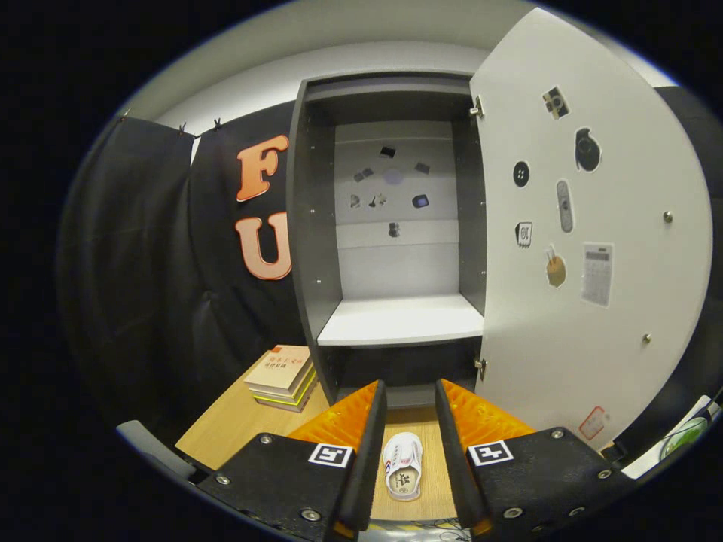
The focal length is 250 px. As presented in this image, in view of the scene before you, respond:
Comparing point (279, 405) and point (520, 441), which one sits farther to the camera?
point (279, 405)

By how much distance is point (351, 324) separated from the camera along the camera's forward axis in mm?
495

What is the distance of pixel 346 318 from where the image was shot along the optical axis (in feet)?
1.752

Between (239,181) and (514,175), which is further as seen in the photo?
(239,181)

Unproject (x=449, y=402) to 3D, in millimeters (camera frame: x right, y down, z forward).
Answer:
(43, 79, 106)

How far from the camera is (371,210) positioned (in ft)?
2.173

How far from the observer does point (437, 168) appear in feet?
2.047

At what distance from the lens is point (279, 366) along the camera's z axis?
0.607 metres

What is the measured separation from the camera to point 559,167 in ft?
0.507

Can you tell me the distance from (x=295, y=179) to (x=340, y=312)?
353mm

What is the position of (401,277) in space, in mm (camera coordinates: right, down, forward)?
(112, 20, 682)

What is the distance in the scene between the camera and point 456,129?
54.3cm

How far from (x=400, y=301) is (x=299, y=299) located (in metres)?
0.292

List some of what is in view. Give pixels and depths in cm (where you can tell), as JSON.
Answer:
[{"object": "small white shoe", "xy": [402, 466]}, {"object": "shoe cabinet", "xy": [310, 248], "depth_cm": 46.4}, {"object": "back wall", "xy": [396, 188], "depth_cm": 64.8}, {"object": "wooden tabletop", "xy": [231, 429]}, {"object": "cabinet door", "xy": [631, 301]}]

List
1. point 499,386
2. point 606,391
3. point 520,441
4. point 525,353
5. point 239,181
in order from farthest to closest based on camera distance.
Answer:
point 239,181
point 499,386
point 525,353
point 606,391
point 520,441

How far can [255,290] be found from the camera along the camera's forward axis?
93.7 cm

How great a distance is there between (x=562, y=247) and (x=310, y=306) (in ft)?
1.305

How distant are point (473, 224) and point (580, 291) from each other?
1.281 ft
